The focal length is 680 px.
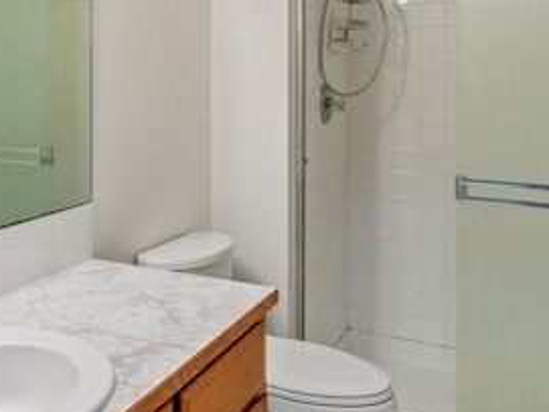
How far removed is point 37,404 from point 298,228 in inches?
61.2

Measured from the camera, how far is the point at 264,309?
5.21 feet

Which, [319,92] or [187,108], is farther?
[319,92]

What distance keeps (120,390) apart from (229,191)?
1578 mm

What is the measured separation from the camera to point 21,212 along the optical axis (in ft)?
5.29

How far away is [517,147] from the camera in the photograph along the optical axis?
2.38 m

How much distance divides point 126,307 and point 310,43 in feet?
5.24

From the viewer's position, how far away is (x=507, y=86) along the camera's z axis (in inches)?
92.4

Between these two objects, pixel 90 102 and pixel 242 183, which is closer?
pixel 90 102

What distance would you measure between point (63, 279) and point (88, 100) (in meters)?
0.50

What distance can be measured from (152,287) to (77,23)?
2.42 feet

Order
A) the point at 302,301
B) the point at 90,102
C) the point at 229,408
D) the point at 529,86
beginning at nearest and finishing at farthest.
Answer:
the point at 229,408 < the point at 90,102 < the point at 529,86 < the point at 302,301

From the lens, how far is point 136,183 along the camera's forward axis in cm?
214

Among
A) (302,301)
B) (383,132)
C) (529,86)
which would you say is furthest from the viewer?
(383,132)

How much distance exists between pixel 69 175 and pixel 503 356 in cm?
159

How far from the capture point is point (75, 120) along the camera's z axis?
1814 mm

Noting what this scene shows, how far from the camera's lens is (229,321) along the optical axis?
1.44 meters

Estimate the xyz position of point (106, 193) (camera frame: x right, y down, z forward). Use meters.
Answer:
(-0.50, -0.04, 1.97)

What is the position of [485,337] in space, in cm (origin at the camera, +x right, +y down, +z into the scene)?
(69, 42, 255)

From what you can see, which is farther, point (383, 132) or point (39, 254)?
point (383, 132)

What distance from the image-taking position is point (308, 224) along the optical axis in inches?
111

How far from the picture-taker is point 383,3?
3.23 m

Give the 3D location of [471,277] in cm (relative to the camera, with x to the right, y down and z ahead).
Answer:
(65, 22, 253)
